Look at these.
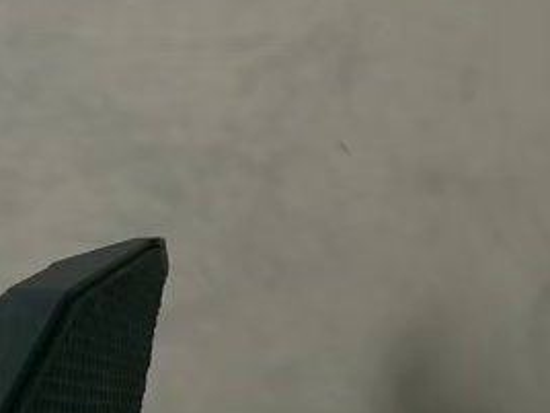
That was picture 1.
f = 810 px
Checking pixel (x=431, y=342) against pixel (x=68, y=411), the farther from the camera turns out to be pixel (x=431, y=342).
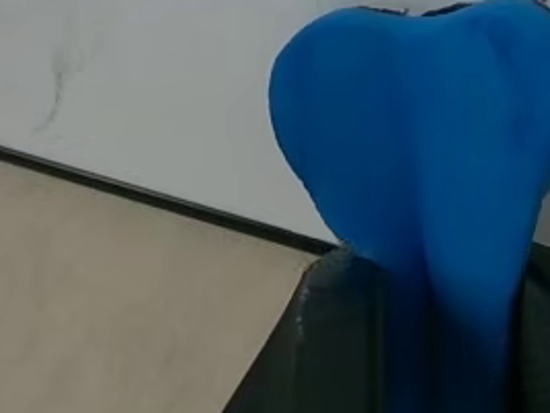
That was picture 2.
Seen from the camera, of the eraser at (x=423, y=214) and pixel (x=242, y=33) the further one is pixel (x=242, y=33).
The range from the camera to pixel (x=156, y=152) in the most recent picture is 15 centimetres.
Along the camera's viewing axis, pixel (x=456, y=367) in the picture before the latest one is 15 centimetres out.
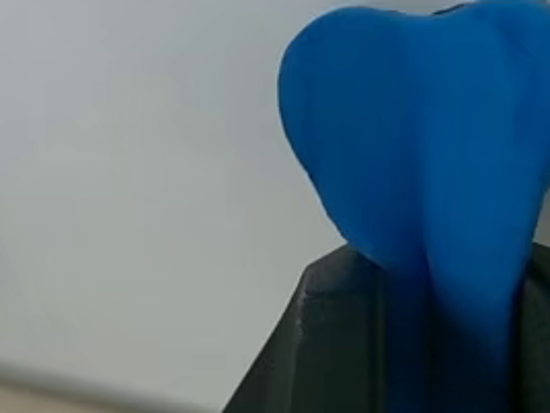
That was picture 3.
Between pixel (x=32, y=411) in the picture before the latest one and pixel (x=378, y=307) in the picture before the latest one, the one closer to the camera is pixel (x=378, y=307) in the picture before the latest one.
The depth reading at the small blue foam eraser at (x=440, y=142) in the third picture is 8 centimetres.
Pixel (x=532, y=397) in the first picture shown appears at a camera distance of 15 centimetres.
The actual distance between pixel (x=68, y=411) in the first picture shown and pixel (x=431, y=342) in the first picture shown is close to 9 centimetres.
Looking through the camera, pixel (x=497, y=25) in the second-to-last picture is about 8 centimetres away.
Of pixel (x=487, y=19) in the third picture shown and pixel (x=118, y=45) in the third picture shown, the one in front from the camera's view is pixel (x=487, y=19) in the third picture shown.
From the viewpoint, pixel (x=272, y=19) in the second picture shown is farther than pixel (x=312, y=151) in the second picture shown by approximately 2 centimetres.
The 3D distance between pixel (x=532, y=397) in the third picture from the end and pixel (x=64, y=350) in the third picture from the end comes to 10 centimetres.
